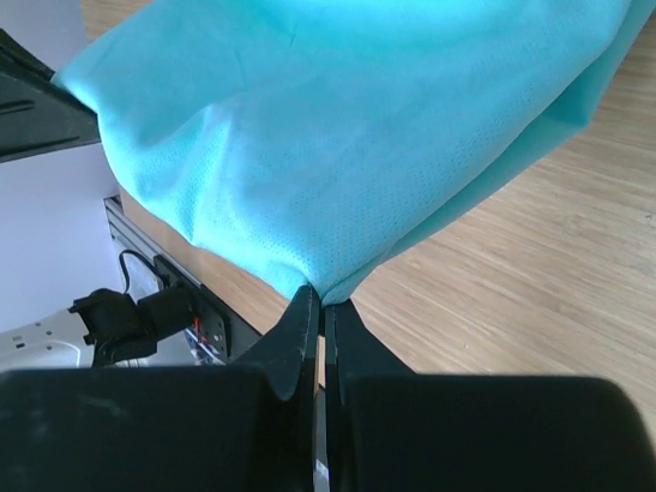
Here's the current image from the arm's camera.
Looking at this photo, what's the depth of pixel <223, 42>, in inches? Somewhere near 9 inches.
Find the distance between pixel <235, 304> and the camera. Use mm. Estimated at 560 millimeters.
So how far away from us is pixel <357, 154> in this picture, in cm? I'd say 16 centimeters.
